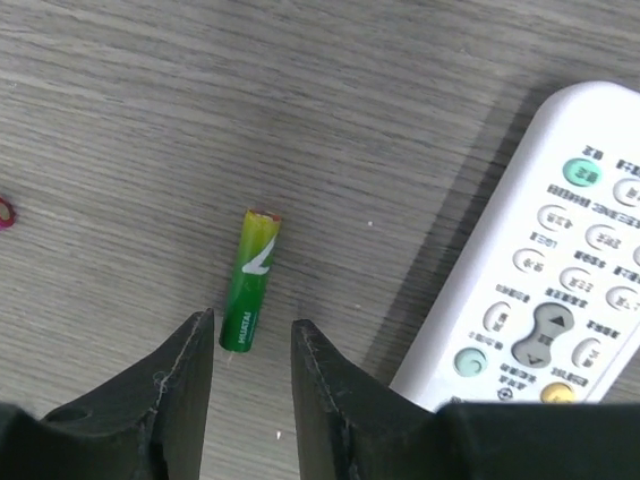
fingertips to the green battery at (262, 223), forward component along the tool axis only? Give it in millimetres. ~16 mm
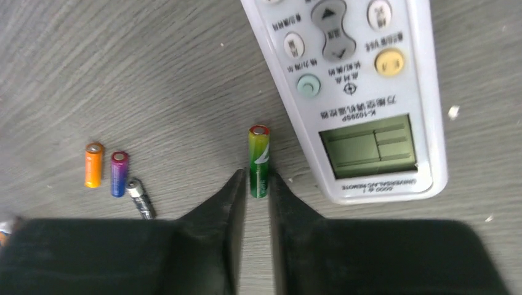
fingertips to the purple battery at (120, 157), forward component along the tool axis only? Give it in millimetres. ~26 mm
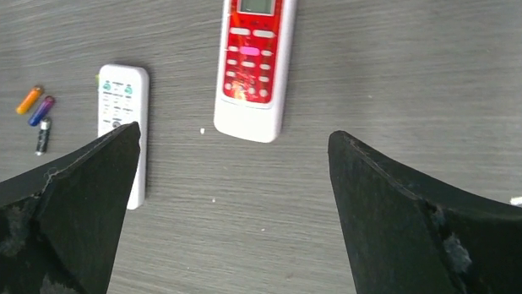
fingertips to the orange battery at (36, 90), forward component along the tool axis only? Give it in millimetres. ~170 mm
